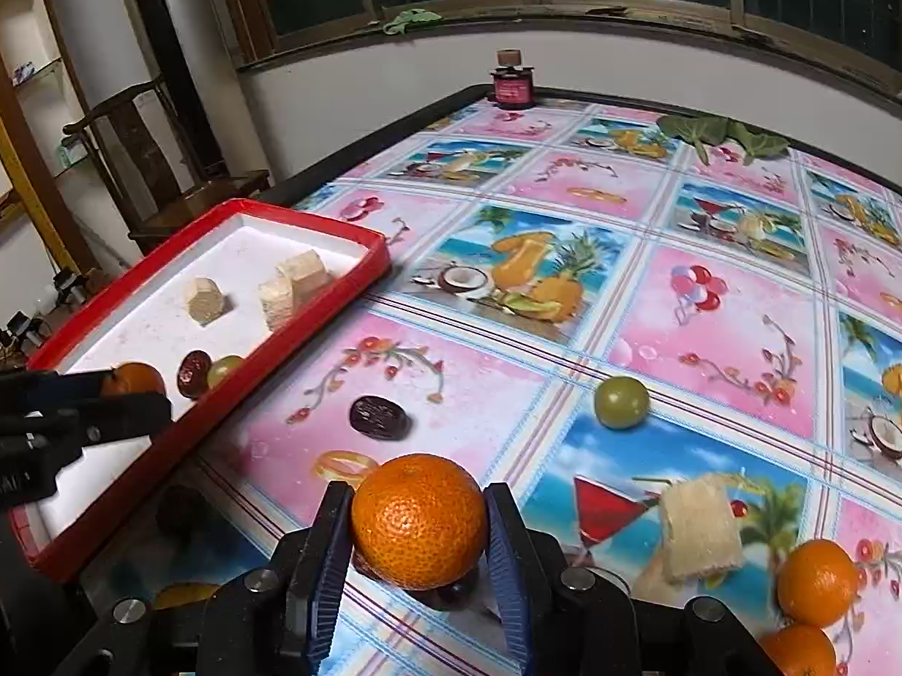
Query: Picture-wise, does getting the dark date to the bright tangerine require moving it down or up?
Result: Down.
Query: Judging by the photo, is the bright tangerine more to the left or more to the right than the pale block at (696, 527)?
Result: Left.
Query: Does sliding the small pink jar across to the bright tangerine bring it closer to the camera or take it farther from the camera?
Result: Closer.
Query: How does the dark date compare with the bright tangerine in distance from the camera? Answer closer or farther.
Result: Farther.
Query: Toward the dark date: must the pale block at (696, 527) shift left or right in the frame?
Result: Left.
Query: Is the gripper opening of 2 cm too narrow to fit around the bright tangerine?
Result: Yep.
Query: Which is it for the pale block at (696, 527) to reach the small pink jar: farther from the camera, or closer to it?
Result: Farther.
